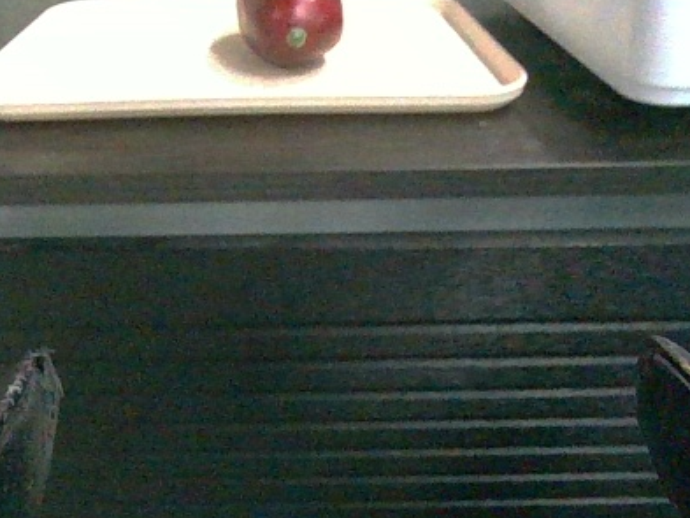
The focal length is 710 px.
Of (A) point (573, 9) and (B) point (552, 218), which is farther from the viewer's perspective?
(A) point (573, 9)

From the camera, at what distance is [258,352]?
0.352 metres

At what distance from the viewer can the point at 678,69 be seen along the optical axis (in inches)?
12.88

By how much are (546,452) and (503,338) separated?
8.5 cm

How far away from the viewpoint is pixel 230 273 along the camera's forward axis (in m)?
0.330

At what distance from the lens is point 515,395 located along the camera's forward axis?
38.0 centimetres

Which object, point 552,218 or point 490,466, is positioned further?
point 490,466

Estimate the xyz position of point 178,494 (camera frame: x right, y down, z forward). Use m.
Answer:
(-0.094, 0.132, 0.395)

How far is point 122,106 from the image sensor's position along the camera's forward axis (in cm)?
36.0

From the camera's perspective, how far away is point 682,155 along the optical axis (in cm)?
33.4

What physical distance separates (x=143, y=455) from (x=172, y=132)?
0.575 ft

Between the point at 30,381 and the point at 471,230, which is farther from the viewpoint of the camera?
the point at 471,230

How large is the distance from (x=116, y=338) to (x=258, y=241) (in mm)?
87

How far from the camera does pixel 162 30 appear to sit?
1.651ft

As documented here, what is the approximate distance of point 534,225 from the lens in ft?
1.116

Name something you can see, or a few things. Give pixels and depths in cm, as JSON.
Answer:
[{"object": "dark red mango", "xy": [288, 13], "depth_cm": 39.0}, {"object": "beige tray", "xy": [123, 60], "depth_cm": 44.0}]

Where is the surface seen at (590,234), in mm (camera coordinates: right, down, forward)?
(114, -12, 342)

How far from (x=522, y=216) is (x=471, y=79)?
0.369 ft
